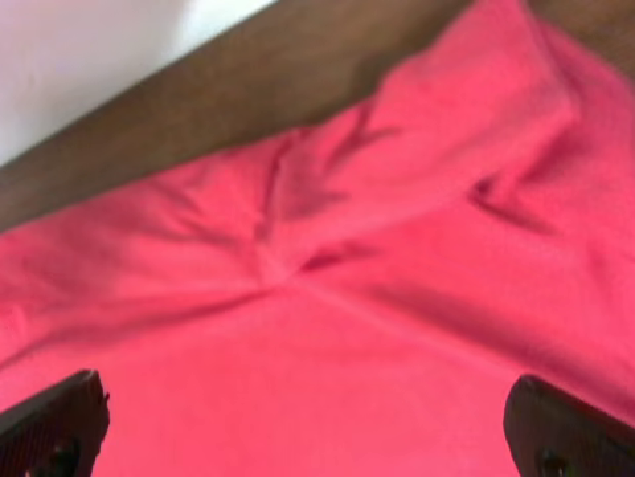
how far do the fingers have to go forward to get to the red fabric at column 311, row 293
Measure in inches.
about 5.6 inches
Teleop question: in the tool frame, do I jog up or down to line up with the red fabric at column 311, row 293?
down
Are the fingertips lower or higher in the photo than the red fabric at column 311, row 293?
lower
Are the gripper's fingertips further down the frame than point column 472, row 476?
no
